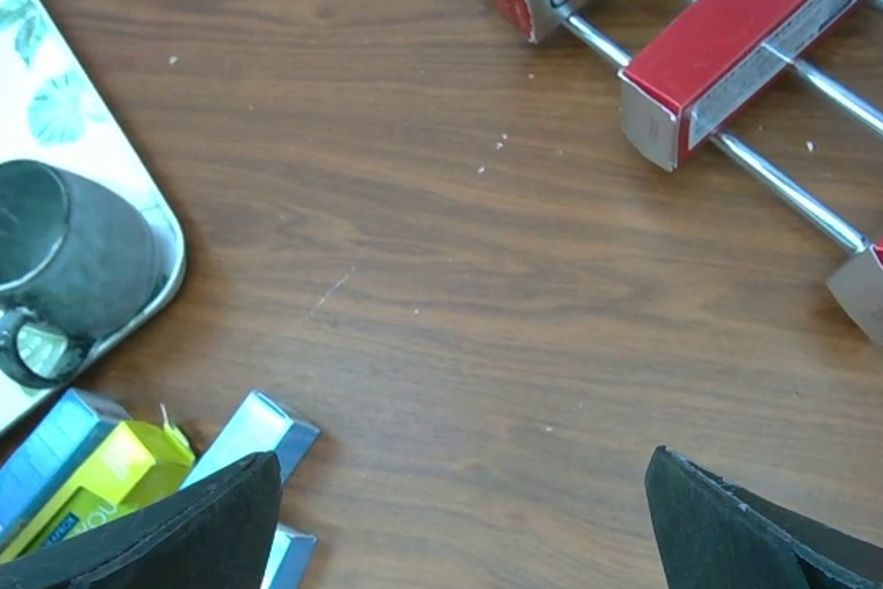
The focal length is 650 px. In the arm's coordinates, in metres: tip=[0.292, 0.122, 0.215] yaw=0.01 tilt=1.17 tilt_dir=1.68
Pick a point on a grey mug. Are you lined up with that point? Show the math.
Grey mug: at (54, 252)
Where the gripper would land if lowered vertically: (552, 523)
Error right in the picture ≈ -0.251 m
Error up in the picture ≈ 0.138 m
Picture right, in the arm's axes = (cos(yaw), sin(yaw)) = (cos(0.01), sin(0.01)) = (1.000, 0.010)
Picture up, in the arm's axes = (-sin(yaw), cos(yaw)) = (-0.010, 1.000)
Move = error right × picture right + error up × picture up = -0.251 × (1.000, 0.010) + 0.138 × (-0.010, 1.000) = (-0.252, 0.135) m
Goal = tip + move = (0.292, 0.122) + (-0.252, 0.135) = (0.040, 0.257) m
Length of the move = √((-0.252)² + 0.135²) = 0.286 m
Lined up (within 0.02 m)? 0.286 ≥ 0.02, so no
